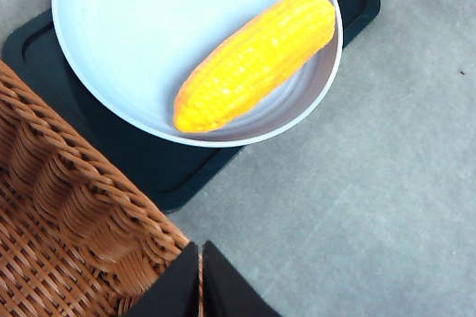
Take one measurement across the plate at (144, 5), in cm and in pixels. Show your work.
Physical size ≈ 19.6 cm
Opposite edges: (58, 40), (341, 40)
Size in the image = 341 − 58 = 283 px
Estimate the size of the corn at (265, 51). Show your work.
Physical size ≈ 13.5 cm
Opposite edges: (176, 126), (327, 0)
Size in the image = √((327 − 176)² + (126 − 0)²) = 197 px
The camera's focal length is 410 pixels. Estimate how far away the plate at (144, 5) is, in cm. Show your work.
Distance from the camera = focal length × physical size ÷ size in the image = 410 × 19.6 ÷ 283 = 28.4 cm
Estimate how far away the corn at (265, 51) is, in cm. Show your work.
Distance from the camera = focal length × physical size ÷ size in the image = 410 × 13.5 ÷ 197 = 28.1 cm
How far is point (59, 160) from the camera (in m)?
0.214
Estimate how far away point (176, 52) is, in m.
0.305
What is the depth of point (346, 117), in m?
0.318
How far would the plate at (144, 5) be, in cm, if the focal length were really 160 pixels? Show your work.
Distance from the camera = focal length × physical size ÷ size in the image = 160 × 19.6 ÷ 283 = 11.1 cm
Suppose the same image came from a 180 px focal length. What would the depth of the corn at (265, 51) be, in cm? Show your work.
Distance from the camera = focal length × physical size ÷ size in the image = 180 × 13.5 ÷ 197 = 12.3 cm
